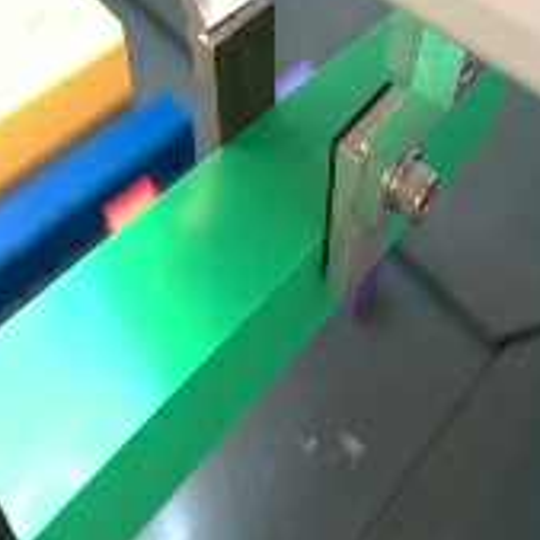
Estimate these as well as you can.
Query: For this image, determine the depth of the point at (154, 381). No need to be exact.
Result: 11cm
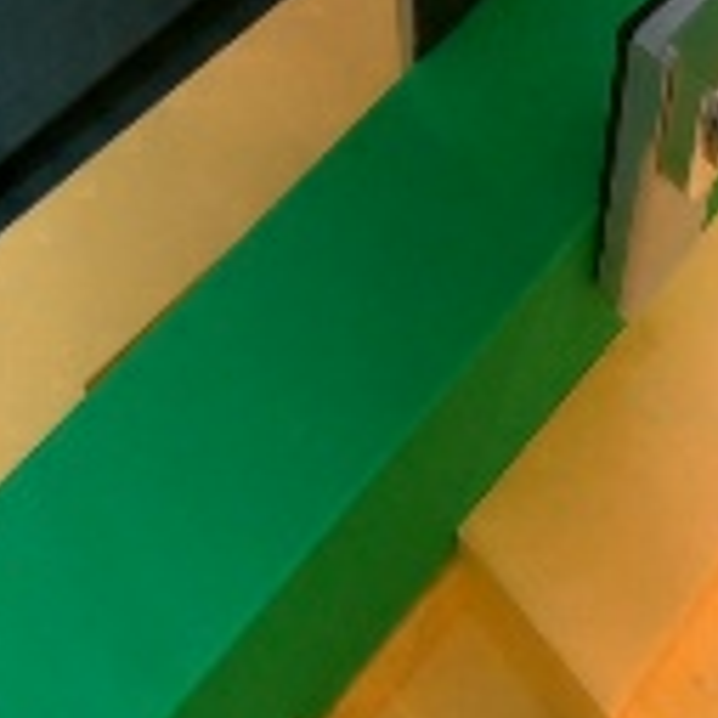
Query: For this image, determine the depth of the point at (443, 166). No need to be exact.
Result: 13cm
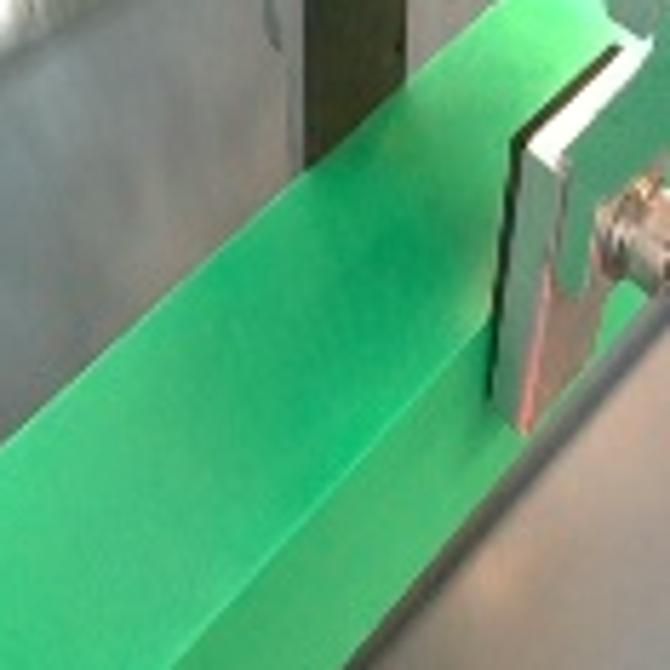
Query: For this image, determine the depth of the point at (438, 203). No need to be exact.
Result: 16cm
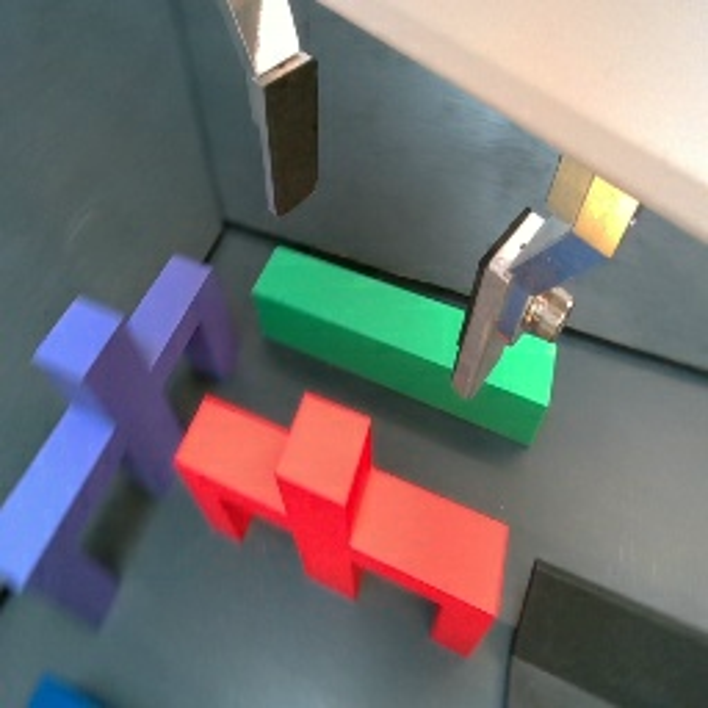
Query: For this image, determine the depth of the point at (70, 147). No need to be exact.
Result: 30cm
